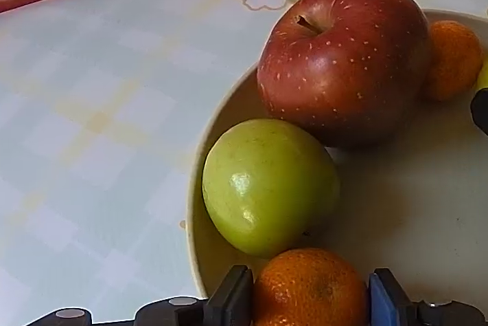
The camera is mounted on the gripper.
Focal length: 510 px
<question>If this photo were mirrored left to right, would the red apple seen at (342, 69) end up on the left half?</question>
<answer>Yes</answer>
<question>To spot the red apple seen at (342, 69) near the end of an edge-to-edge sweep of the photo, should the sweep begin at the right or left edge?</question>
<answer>Left</answer>
